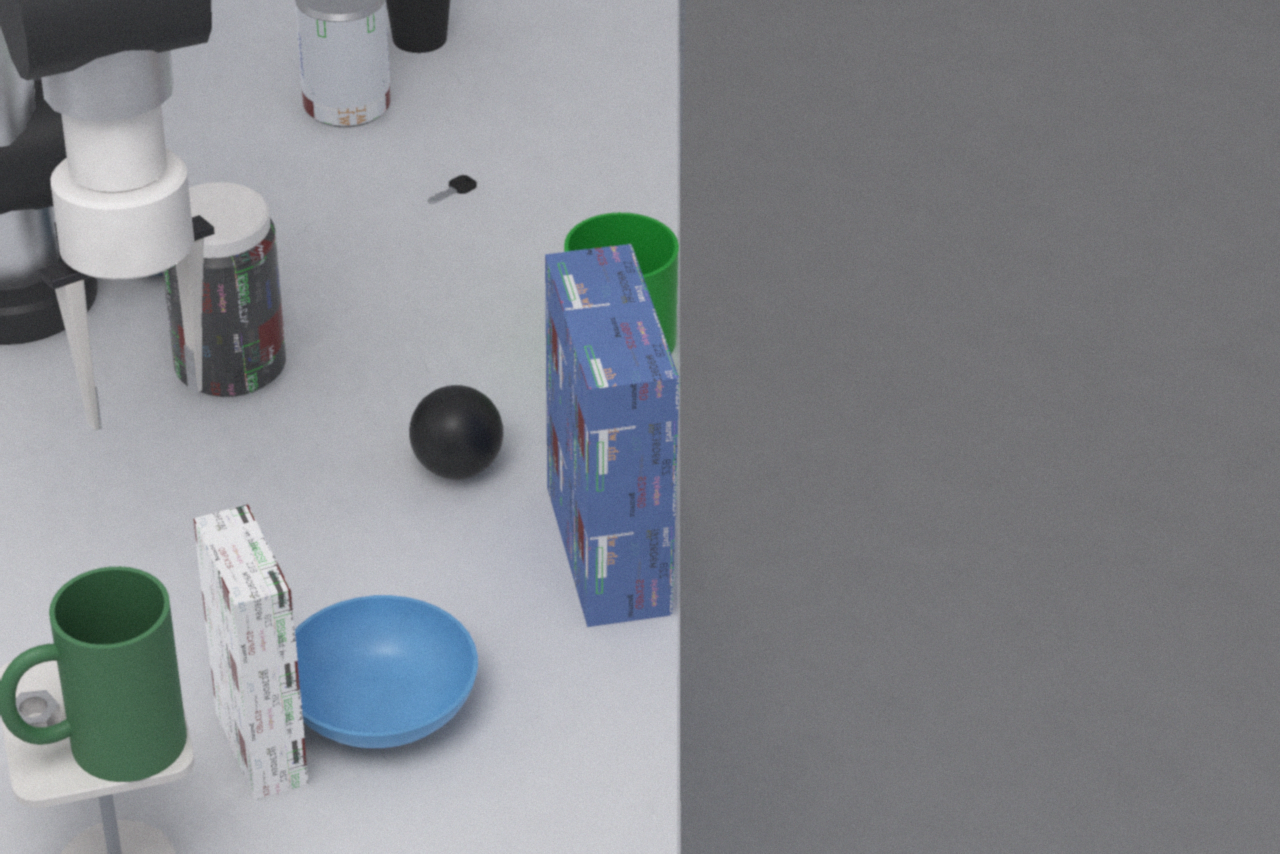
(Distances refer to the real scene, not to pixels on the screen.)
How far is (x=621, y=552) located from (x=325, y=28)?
2.106 feet

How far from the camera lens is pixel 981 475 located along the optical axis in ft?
10.571

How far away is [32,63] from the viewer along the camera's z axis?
4.952 feet

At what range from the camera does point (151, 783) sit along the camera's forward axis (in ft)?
5.218

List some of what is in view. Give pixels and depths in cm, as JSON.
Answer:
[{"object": "box", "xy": [611, 434], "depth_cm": 177.7}, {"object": "can", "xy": [343, 60], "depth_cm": 229.5}]

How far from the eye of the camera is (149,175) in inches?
62.73

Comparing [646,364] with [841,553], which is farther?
[841,553]

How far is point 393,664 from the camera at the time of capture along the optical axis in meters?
1.847

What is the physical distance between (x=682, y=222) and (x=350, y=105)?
1308 mm

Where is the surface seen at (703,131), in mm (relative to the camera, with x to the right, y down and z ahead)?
(85, -398, 3760)

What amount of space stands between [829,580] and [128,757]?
159.0cm

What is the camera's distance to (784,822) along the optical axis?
9.208ft

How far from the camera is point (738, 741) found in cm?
289.2

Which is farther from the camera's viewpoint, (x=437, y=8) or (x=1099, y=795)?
(x=1099, y=795)

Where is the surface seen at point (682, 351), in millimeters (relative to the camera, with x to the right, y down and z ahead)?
(52, -92, 3392)

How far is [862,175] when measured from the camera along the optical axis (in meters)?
3.685

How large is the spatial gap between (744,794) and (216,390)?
972mm

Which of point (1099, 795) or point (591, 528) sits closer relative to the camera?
point (591, 528)
